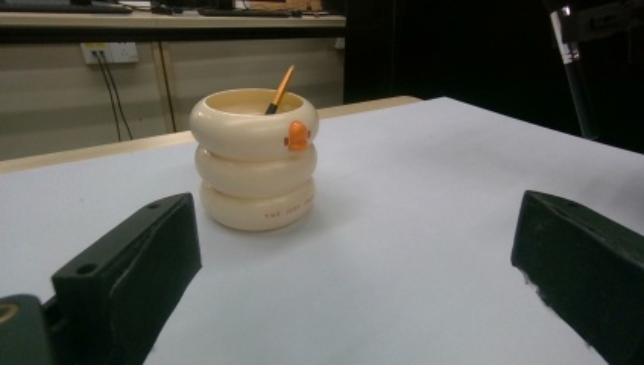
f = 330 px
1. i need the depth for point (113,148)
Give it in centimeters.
45.2 centimeters.
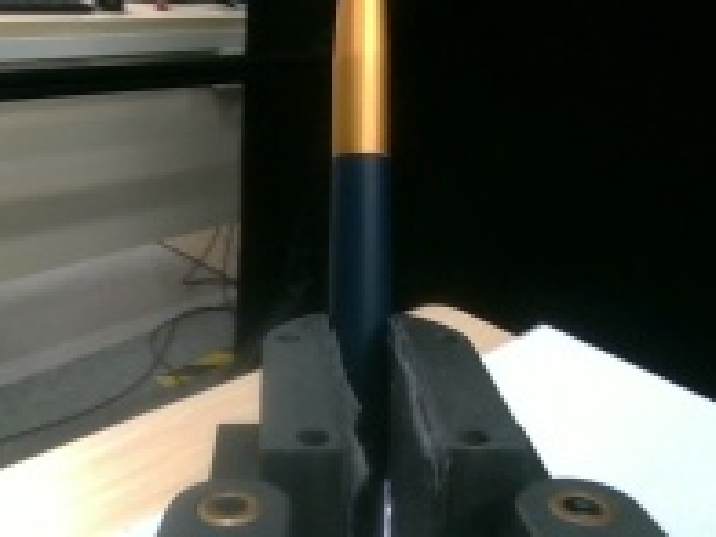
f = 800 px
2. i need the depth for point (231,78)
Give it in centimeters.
125.2 centimeters.
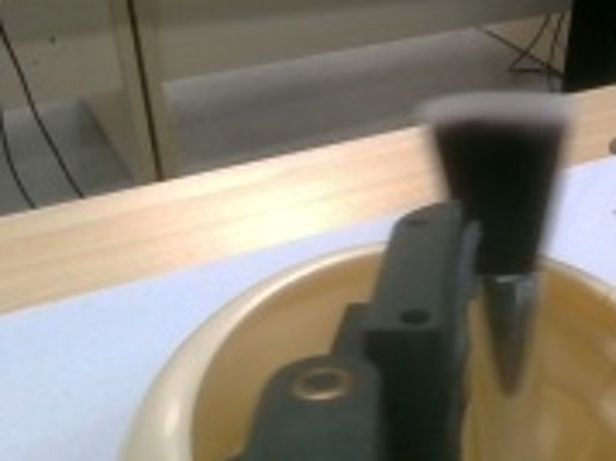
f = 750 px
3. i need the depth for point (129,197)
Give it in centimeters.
38.6 centimeters.
